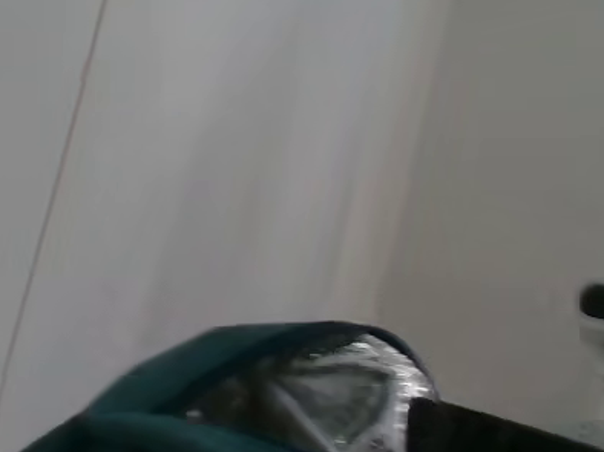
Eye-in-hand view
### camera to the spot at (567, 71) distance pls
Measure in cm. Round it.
147 centimetres.

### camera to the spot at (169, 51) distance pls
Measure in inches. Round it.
27 inches.

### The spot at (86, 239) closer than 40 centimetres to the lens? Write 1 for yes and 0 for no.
0

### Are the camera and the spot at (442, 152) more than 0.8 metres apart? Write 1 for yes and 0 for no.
1

